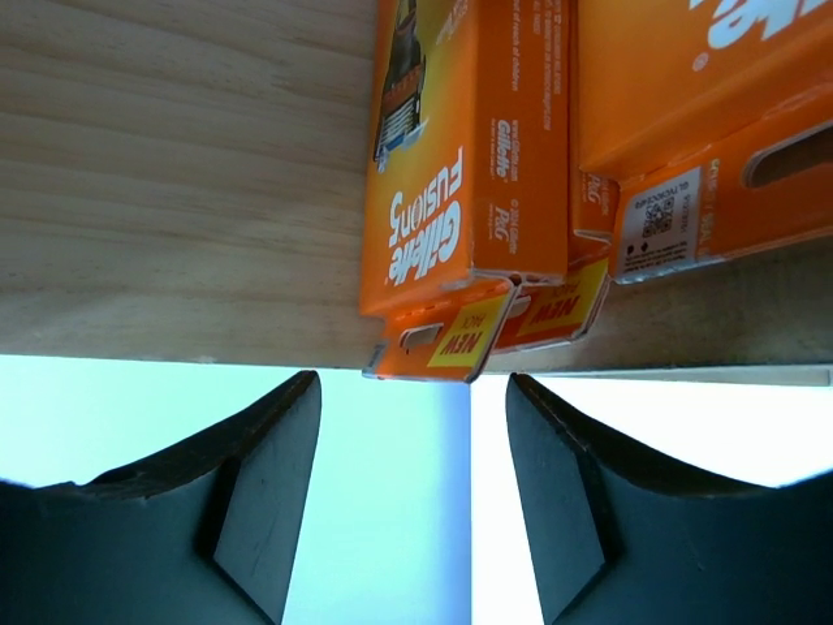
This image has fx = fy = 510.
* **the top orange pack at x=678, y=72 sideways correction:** right: 5.0 cm
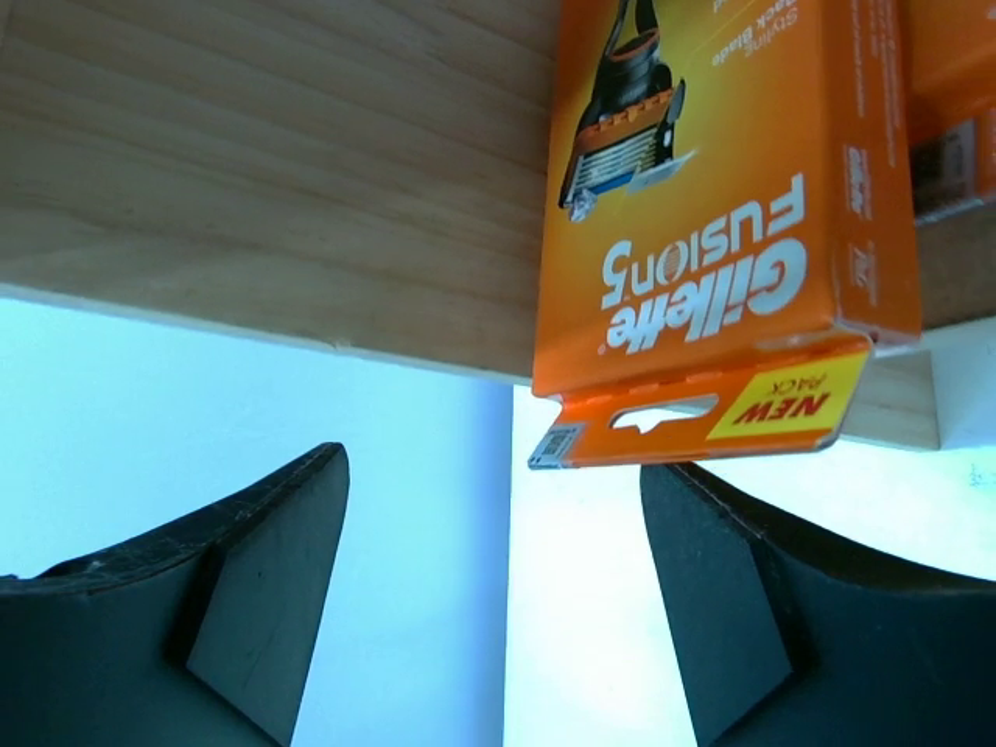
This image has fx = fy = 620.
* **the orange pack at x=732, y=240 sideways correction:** right: 5.3 cm
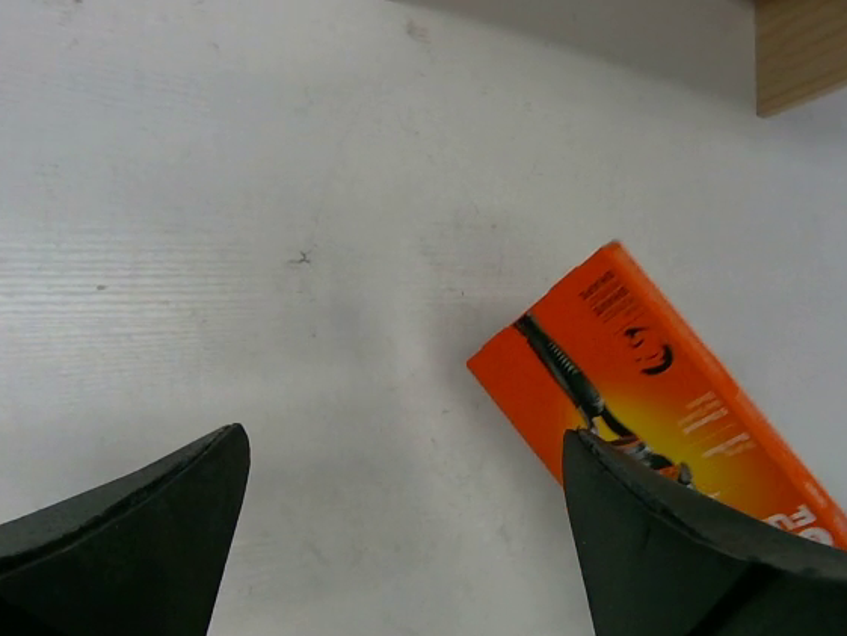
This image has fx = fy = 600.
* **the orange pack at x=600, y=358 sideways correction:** right: 8.8 cm
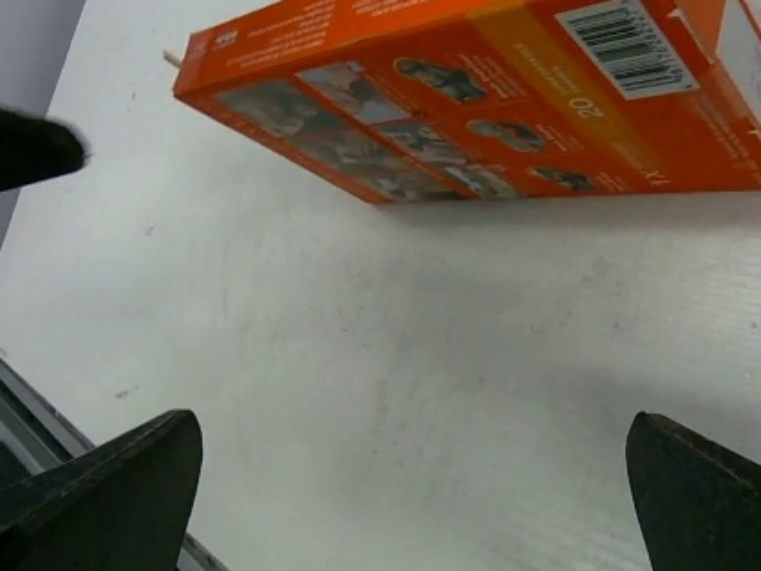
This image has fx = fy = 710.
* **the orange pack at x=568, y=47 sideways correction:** right: 3.7 cm
